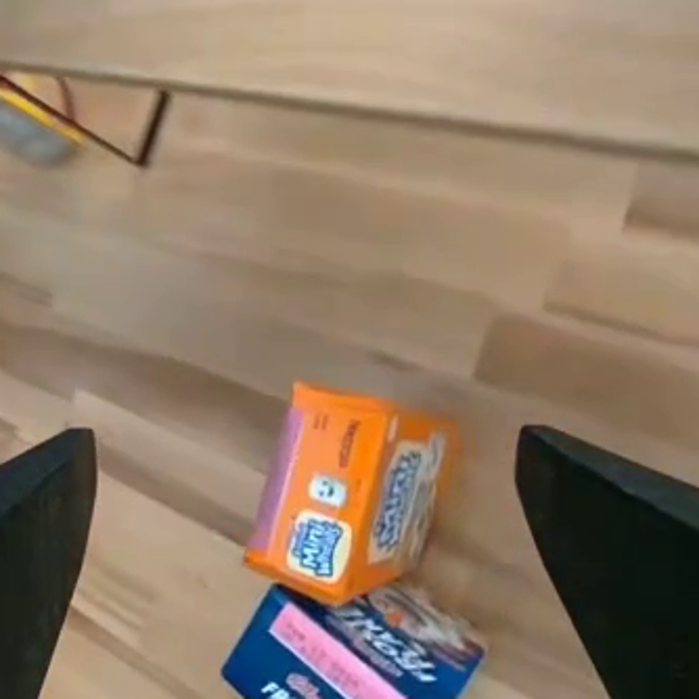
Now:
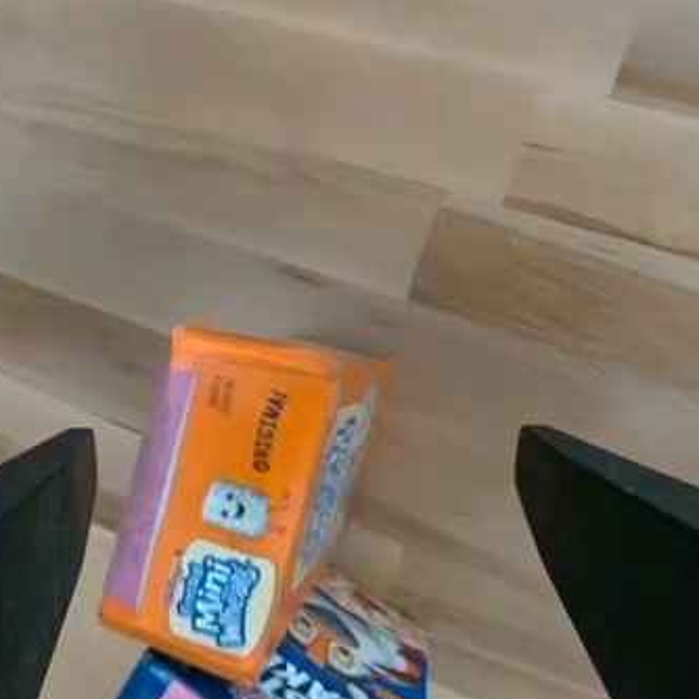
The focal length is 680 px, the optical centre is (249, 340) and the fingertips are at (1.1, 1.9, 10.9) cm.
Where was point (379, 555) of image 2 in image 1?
[454, 576]
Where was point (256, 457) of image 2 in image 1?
[340, 458]
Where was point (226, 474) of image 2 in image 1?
[322, 468]
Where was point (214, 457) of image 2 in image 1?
[316, 458]
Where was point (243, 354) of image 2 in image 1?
[335, 399]
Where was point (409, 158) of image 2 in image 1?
[472, 276]
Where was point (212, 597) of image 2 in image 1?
[313, 545]
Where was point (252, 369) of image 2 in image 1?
[340, 407]
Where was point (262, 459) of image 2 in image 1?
[344, 460]
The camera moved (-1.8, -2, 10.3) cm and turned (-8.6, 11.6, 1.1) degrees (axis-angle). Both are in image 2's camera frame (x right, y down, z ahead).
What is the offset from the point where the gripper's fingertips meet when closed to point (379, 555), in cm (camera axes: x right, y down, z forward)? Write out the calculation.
Same point in image 1: (454, 576)
Lens distortion: small
Corrected for the turn = (454, 576) rotated by (8.6, -11.6, -1.1) degrees = (309, 457)
Shift in y = 457 - 555 = -98 px
Pixels from centre = 457 - 340 = 117 px
Depth = (focal length * move down - pixels from centre * move ahead) / shift = (680 * (-2) - 117 * 10.3) / (-98) = (-1360 - 1205.1) / (-98) = -2565.1 / (-98) = 26.2 cm
Right of the camera = (x - centre x) * depth / focal length = (379 - 249) * 26.2 / 680 = 5.0 cm
Down from the camera = (y - centre y) * depth / focal length = (555 - 340) * 26.2 / 680 = 8.3 cm
From the fingertips = (right, down, depth) - fingertips = (5.0, 8.3, 26.2) - (1.1, 1.9, 10.9) = (3.9, 6.4, 15.3) cm
If I closed now, would that point be between the fingertips? no
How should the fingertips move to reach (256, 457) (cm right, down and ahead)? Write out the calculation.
Same point in image 1: (340, 458)
Lens distortion: small
Corrected for the turn = (340, 458) rotated by (8.6, -11.6, -1.1) degrees = (202, 354)
Shift in y = 354 - 457 = -103 px
Pixels from centre = 354 - 340 = 14 px
Depth = (focal length * move down - pixels from centre * move ahead) / shift = (680 * (-2) - 14 * 10.3) / (-103) = (-1360 - 144.2) / (-103) = -1504.2 / (-103) = 14.6 cm
Right of the camera = (x - centre x) * depth / focal length = (256 - 249) * 14.6 / 680 = 0.2 cm
Down from the camera = (y - centre y) * depth / focal length = (457 - 340) * 14.6 / 680 = 2.5 cm
From the fingertips = (right, down, depth) - fingertips = (0.2, 2.5, 14.6) - (1.1, 1.9, 10.9) = (-0.9, 0.6, 3.7) cm
If I closed now, would that point be between the fingertips? no
